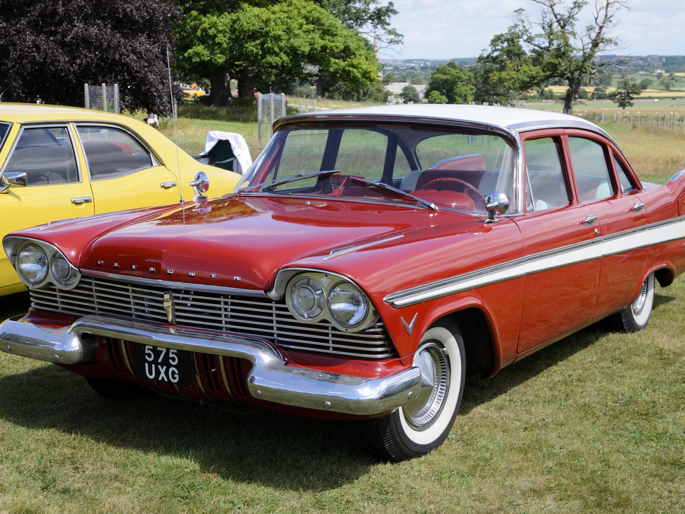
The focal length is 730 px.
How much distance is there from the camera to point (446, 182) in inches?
159

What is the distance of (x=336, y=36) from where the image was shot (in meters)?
39.7

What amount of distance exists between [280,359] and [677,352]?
3.39 metres

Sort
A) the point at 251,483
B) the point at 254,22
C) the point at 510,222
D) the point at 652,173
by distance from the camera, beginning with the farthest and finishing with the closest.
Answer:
1. the point at 254,22
2. the point at 652,173
3. the point at 510,222
4. the point at 251,483

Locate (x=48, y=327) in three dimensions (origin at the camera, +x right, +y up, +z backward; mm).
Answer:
(-1421, -341, -3525)

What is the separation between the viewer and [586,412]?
13.3 ft

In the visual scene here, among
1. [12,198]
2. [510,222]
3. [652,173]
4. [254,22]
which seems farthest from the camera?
[254,22]

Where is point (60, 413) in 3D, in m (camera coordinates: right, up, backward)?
(-1.50, -0.84, -3.89)

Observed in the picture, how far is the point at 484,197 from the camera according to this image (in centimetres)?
390

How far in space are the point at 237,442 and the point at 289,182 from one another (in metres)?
1.56

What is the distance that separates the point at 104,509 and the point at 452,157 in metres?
2.58

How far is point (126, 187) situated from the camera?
6.00 m

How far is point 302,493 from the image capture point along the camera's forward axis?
308 cm

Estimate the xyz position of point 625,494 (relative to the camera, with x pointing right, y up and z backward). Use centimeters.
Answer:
(123, -103, -314)

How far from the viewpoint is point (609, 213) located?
15.2ft

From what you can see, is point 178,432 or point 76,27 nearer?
point 178,432

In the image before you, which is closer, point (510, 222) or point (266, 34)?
point (510, 222)

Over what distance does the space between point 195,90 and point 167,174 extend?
239ft

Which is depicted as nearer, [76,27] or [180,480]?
[180,480]

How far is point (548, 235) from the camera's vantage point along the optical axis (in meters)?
3.98

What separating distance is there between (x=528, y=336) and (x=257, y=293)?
1670mm

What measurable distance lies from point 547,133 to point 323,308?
7.14ft

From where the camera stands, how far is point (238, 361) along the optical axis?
309 cm
